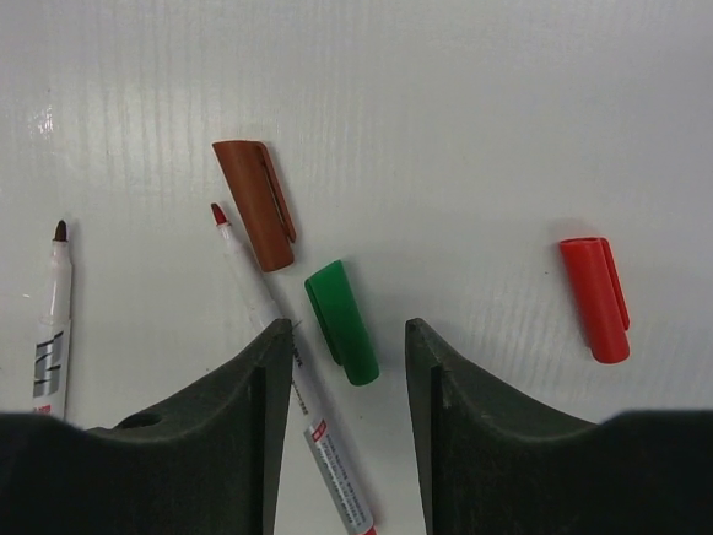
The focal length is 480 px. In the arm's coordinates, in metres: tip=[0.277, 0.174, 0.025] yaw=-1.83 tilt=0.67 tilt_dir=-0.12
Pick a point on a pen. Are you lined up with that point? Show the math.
Pen: at (328, 452)
Where the gripper would land if it went straight down: (349, 324)
Gap right in the picture ≈ -0.009 m
Gap up in the picture ≈ -0.048 m
Picture right, in the arm's axes = (cos(yaw), sin(yaw)) = (cos(-1.83), sin(-1.83)) = (-0.256, -0.967)
Picture up, in the arm's axes = (-sin(yaw), cos(yaw)) = (0.967, -0.256)
Move = gap right * picture right + gap up * picture up = -0.009 * (-0.256, -0.967) + (-0.048) * (0.967, -0.256) = (-0.044, 0.021) m
Target = tip + move = (0.277, 0.174) + (-0.044, 0.021) = (0.233, 0.195) m
Distance to move = sqrt((-0.044)^2 + 0.021^2) = 0.049 m
Lined up (within 0.02 m)? 0.049 >= 0.02, so no
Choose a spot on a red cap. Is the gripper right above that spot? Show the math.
Red cap: at (587, 258)
Where the gripper would land if it went straight down: (349, 324)
Gap right in the picture ≈ 0.071 m
Gap up in the picture ≈ 0.023 m
Picture right, in the arm's axes = (cos(yaw), sin(yaw)) = (cos(-1.83), sin(-1.83)) = (-0.256, -0.967)
Picture up, in the arm's axes = (-sin(yaw), cos(yaw)) = (0.967, -0.256)
Move = gap right * picture right + gap up * picture up = 0.071 * (-0.256, -0.967) + 0.023 * (0.967, -0.256) = (0.004, -0.075) m
Target = tip + move = (0.277, 0.174) + (0.004, -0.075) = (0.281, 0.099) m
Distance to move = sqrt(0.004^2 + (-0.075)^2) = 0.075 m
Lined up (within 0.02 m)? 0.075 >= 0.02, so no
